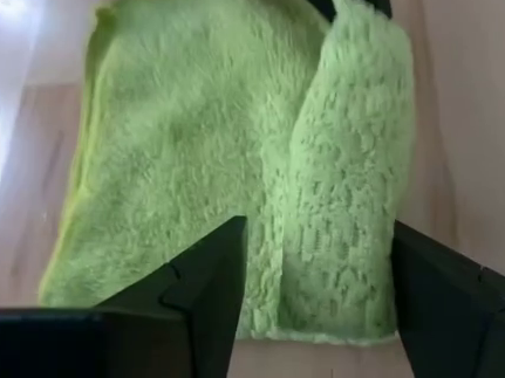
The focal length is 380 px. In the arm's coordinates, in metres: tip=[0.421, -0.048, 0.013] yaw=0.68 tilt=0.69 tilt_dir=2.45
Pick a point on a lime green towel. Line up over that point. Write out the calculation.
Lime green towel: at (247, 110)
Where the gripper would land: (320, 236)
Error right in the image ~ -0.026 m
Error up in the image ~ 0.048 m
Image right, in the arm's axes = (cos(yaw), sin(yaw)) = (cos(0.68), sin(0.68)) = (0.778, 0.629)
Image up, in the arm's axes = (-sin(yaw), cos(yaw)) = (-0.629, 0.778)
Move = error right * image right + error up * image up = -0.026 * (0.778, 0.629) + 0.048 * (-0.629, 0.778) = (-0.050, 0.021) m
New position = tip + move = (0.421, -0.048) + (-0.050, 0.021) = (0.371, -0.027) m
Length of the move = sqrt((-0.050)**2 + 0.021**2) = 0.054 m
Lined up already (within 0.02 m)? 0.054 >= 0.02, so no
